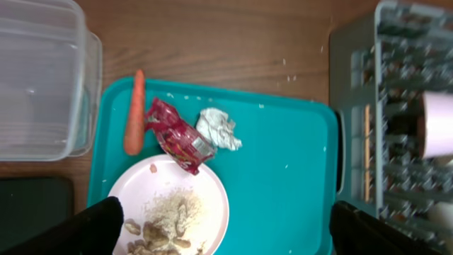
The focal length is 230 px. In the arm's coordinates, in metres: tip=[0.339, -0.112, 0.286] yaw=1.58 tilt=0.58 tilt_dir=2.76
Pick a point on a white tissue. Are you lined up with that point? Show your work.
White tissue: at (214, 127)
Where the gripper would land: (184, 163)
Error right in the picture ≈ 0.045 m
Error up in the picture ≈ 0.054 m
Picture right, in the arm's axes = (cos(yaw), sin(yaw)) = (cos(1.58), sin(1.58)) = (-0.009, 1.000)
Picture up, in the arm's axes = (-sin(yaw), cos(yaw)) = (-1.000, -0.009)
Move = error right * picture right + error up * picture up = 0.045 * (-0.009, 1.000) + 0.054 * (-1.000, -0.009) = (-0.054, 0.045) m
Target = tip + move = (0.339, -0.112) + (-0.054, 0.045) = (0.285, -0.067) m
Length of the move = sqrt((-0.054)^2 + 0.045^2) = 0.070 m
Lined up (within 0.02 m)? 0.070 >= 0.02, so no
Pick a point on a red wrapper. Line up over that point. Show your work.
Red wrapper: at (182, 142)
Where the gripper would land: (184, 163)
Error right in the picture ≈ -0.002 m
Error up in the picture ≈ 0.029 m
Picture right, in the arm's axes = (cos(yaw), sin(yaw)) = (cos(1.58), sin(1.58)) = (-0.009, 1.000)
Picture up, in the arm's axes = (-sin(yaw), cos(yaw)) = (-1.000, -0.009)
Move = error right * picture right + error up * picture up = -0.002 * (-0.009, 1.000) + 0.029 * (-1.000, -0.009) = (-0.029, -0.002) m
Target = tip + move = (0.339, -0.112) + (-0.029, -0.002) = (0.310, -0.114) m
Length of the move = sqrt((-0.029)^2 + (-0.002)^2) = 0.029 m
Lined up before moving (within 0.02 m)? 0.029 >= 0.02, so no
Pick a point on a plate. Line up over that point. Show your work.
Plate: at (142, 185)
Where the gripper would land: (184, 163)
Error right in the picture ≈ -0.060 m
Error up in the picture ≈ -0.037 m
Picture right, in the arm's axes = (cos(yaw), sin(yaw)) = (cos(1.58), sin(1.58)) = (-0.009, 1.000)
Picture up, in the arm's axes = (-sin(yaw), cos(yaw)) = (-1.000, -0.009)
Move = error right * picture right + error up * picture up = -0.060 * (-0.009, 1.000) + (-0.037) * (-1.000, -0.009) = (0.038, -0.060) m
Target = tip + move = (0.339, -0.112) + (0.038, -0.060) = (0.377, -0.172) m
Length of the move = sqrt(0.038^2 + (-0.060)^2) = 0.071 m
Lined up before moving (within 0.02 m)? 0.071 >= 0.02, so no
